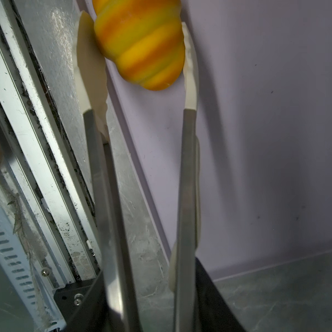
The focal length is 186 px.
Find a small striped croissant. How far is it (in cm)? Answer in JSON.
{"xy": [140, 43], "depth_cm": 12.6}
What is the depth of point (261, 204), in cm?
21.2
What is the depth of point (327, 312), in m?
0.267
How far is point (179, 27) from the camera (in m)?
0.131
